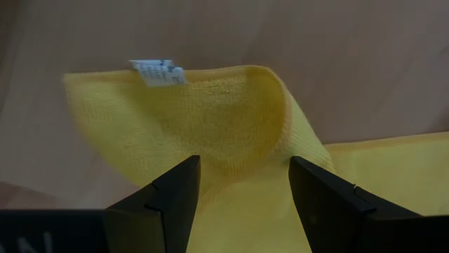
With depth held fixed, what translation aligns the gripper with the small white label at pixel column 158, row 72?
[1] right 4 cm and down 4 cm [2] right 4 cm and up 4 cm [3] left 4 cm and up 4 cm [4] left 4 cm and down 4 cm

3

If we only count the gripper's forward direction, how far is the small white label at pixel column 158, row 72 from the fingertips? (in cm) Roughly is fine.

2 cm

